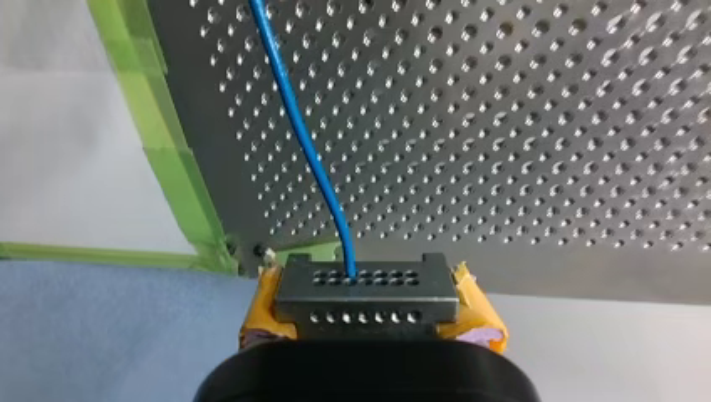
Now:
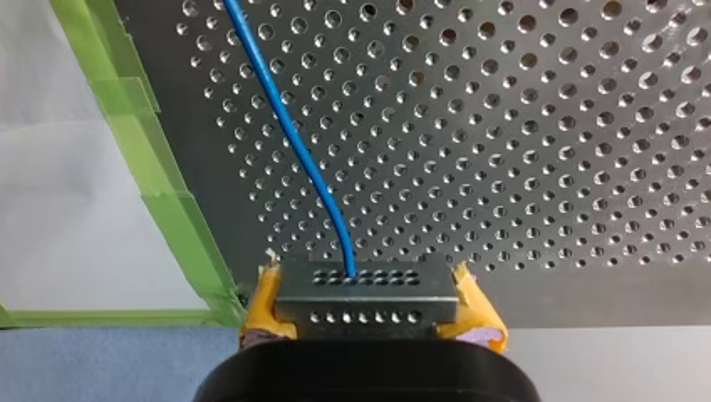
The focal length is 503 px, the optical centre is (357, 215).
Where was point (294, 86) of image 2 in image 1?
[294, 60]
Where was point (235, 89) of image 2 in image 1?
[239, 59]
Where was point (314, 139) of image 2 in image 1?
[309, 110]
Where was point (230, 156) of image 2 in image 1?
[229, 119]
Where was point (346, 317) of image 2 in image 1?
moved
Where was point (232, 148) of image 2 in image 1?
[231, 111]
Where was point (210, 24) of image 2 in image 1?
[221, 0]
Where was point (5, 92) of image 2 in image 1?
[20, 38]
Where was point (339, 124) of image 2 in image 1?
[333, 98]
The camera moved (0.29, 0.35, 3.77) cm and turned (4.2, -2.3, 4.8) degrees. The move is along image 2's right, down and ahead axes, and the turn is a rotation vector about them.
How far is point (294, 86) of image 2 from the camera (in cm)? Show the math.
In image 1: (294, 60)
Lens distortion: small
With the camera's turn undone = (294, 60) rotated by (-4.2, 2.3, -4.8) degrees = (305, 105)
Parallax in y = 105 - 86 = 19 px
Pixels from centre = 105 - 215 = -110 px
Depth = (focal length · move down - pixels from centre · move ahead) / parallax = (503 · 0.35 - (-110) · 3.77) / 19 = (176.05 - (-414.7)) / 19 = 590.75 / 19 = 31.1 cm
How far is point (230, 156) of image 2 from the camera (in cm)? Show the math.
In image 1: (229, 119)
Lens distortion: small
With the camera's turn undone = (229, 119) rotated by (-4.2, 2.3, -4.8) degrees = (246, 167)
Parallax in x = 246 - 230 = 16 px
Pixels from centre = 246 - 357 = -111 px
Depth = (focal length · move right - pixels from centre · move ahead) / parallax = (503 · 0.29 - (-111) · 3.77) / 16 = (145.87 - (-418.47)) / 16 = 564.34 / 16 = 35.3 cm
